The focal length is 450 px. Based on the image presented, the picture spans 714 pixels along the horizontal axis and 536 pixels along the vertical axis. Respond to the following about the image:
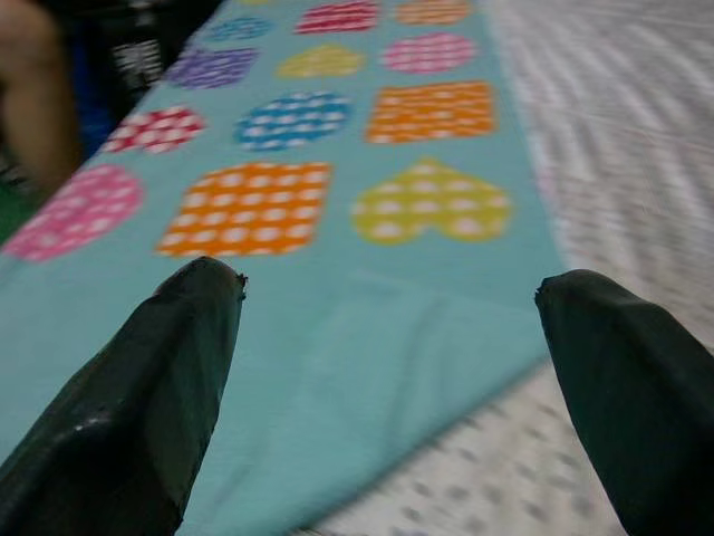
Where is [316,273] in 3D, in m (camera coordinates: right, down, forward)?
(-0.031, 0.006, 0.349)

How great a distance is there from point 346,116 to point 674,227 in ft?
1.163

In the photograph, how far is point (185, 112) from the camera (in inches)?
23.94

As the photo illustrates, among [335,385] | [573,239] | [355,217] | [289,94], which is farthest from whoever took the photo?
[289,94]

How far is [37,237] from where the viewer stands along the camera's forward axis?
426 mm

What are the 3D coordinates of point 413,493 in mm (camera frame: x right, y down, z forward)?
(29, 115, 229)

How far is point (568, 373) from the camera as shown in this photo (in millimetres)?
91

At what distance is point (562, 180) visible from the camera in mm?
405

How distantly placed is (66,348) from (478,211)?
0.331 meters

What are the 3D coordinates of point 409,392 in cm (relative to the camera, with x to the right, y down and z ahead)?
(3.1, 7.3, 26.1)

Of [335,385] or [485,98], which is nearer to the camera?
[335,385]

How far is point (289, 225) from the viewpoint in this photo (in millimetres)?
400

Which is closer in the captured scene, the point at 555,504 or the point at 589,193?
the point at 555,504

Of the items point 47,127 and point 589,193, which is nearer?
point 589,193

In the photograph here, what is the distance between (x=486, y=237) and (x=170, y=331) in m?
0.321

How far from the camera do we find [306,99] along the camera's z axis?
590mm

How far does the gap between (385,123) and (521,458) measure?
390 millimetres

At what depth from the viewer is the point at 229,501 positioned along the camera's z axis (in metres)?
0.226

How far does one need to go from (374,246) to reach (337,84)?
1.124 ft

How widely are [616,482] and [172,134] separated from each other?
59.4cm

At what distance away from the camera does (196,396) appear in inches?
2.97

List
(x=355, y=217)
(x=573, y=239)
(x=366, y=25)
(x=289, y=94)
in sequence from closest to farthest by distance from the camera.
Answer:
(x=573, y=239) < (x=355, y=217) < (x=289, y=94) < (x=366, y=25)

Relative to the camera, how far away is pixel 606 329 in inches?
2.98
